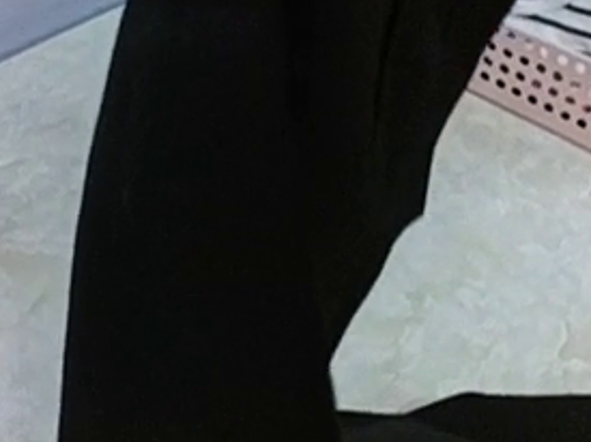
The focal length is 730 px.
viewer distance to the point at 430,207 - 50.5cm.
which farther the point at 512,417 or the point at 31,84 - The point at 31,84.
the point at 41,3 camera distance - 62.8cm.
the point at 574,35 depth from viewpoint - 53.4cm.
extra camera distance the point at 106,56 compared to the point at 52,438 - 23.5cm.
